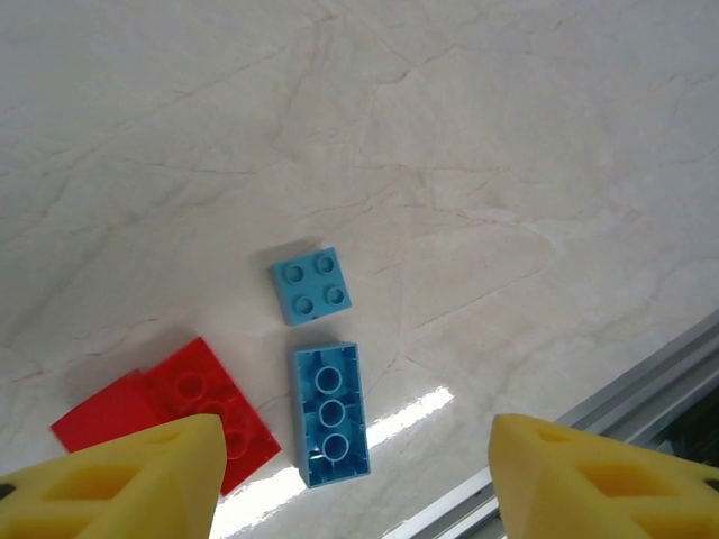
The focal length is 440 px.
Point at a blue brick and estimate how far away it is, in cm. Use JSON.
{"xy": [330, 427], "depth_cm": 20.9}
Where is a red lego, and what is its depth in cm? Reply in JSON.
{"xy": [188, 384], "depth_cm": 19.2}
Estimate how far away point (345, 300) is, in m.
0.220
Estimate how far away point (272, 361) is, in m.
0.224
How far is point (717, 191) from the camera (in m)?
0.354
